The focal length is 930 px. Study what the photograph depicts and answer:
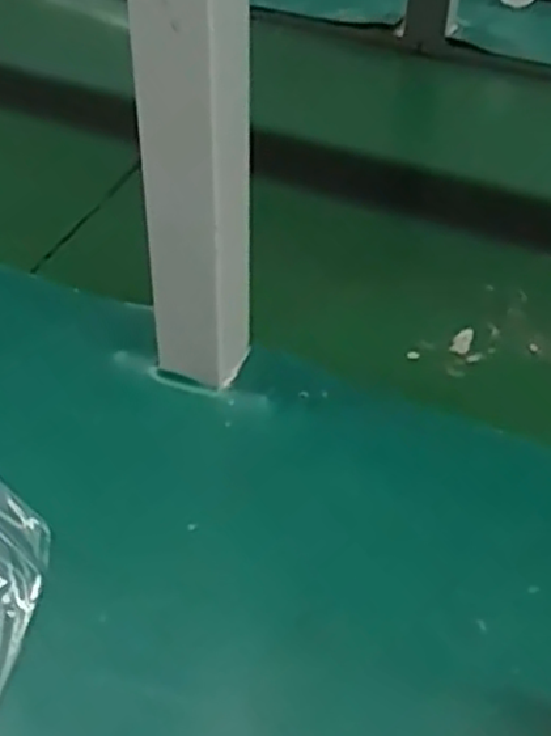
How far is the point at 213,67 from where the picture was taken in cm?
36.6

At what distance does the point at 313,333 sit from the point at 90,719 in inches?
9.52

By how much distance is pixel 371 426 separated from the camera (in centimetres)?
49.3

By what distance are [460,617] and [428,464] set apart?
84 mm

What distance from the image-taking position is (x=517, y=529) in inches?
17.71

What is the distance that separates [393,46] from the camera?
799 millimetres

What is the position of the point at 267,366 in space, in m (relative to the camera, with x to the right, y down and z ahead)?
(-0.004, -0.001, 0.511)

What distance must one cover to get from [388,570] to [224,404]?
0.124 meters

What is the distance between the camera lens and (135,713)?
1.283 feet

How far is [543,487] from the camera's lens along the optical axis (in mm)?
468

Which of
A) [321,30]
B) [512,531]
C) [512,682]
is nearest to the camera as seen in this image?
[512,682]

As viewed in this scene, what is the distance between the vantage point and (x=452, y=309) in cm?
56.9

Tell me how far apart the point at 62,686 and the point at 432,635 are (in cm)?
15.9

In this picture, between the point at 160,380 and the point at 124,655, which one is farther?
the point at 160,380

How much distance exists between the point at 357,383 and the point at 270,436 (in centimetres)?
6.4

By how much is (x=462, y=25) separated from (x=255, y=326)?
41.2 centimetres

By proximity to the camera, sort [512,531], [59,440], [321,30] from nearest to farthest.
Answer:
1. [512,531]
2. [59,440]
3. [321,30]

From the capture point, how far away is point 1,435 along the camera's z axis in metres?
0.508

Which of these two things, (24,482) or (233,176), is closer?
(233,176)

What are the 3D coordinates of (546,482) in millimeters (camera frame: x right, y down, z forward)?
(134, 56, 470)

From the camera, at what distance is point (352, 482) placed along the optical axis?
467 mm

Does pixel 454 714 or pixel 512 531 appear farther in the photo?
pixel 512 531

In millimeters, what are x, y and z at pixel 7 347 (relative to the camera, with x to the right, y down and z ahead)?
(-158, -12, 539)
